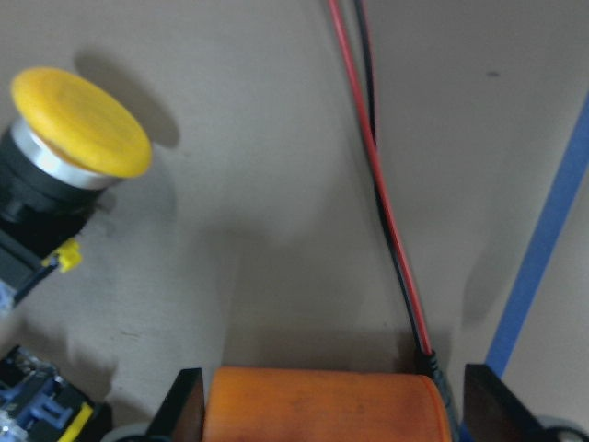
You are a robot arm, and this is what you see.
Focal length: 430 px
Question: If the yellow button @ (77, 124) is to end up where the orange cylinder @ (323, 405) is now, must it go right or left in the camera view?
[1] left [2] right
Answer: 2

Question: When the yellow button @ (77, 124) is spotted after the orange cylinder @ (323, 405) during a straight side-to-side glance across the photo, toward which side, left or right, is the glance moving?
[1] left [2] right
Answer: 1

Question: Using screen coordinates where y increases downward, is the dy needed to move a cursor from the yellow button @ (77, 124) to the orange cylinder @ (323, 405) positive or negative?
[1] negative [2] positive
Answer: 2

